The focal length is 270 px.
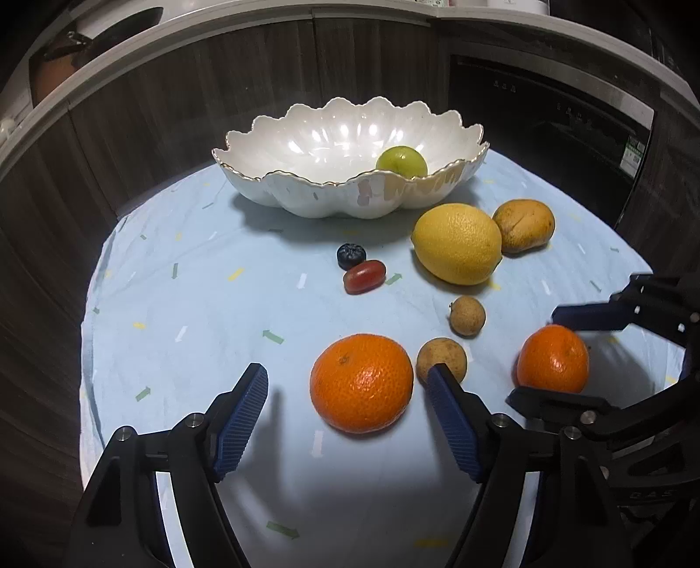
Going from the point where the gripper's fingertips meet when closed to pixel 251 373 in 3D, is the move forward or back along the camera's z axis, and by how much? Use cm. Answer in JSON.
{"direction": "back", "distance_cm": 2.9}

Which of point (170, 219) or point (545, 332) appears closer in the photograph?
point (545, 332)

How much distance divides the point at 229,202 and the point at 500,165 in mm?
347

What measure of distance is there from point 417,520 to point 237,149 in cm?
35.2

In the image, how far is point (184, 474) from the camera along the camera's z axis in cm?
4.9

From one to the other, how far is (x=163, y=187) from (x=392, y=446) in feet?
2.24

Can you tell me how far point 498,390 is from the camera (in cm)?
12.5

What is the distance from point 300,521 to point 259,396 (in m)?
0.07

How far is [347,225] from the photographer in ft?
0.74

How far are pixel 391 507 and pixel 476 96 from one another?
33.65 inches

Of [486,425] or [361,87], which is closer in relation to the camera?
[486,425]

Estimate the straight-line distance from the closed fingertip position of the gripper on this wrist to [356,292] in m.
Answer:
0.06

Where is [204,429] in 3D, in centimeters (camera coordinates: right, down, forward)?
(-4.4, 4.1, 6.8)

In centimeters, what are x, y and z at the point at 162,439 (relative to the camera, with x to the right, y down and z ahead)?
(-6.0, 4.6, 6.3)

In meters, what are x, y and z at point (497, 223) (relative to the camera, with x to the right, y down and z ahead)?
(0.123, -0.060, 0.188)

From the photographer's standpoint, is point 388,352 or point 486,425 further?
point 388,352

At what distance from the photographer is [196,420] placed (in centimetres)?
7.0

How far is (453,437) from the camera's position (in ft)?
0.26

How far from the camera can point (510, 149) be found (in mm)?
540

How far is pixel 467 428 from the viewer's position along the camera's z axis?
2.80 inches

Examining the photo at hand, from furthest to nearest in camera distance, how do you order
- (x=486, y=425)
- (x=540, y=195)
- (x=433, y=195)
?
1. (x=540, y=195)
2. (x=433, y=195)
3. (x=486, y=425)

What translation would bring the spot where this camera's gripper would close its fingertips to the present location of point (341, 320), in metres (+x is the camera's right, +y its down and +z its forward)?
(-0.002, -0.021, 0.035)

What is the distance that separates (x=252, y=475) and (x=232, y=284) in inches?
5.27

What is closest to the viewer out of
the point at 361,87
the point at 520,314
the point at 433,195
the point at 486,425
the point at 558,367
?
the point at 486,425

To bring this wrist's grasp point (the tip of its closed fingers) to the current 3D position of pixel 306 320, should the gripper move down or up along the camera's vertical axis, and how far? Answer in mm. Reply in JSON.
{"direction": "up", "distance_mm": 20}

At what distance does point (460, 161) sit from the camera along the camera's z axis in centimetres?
15.7

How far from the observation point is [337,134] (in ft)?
1.09
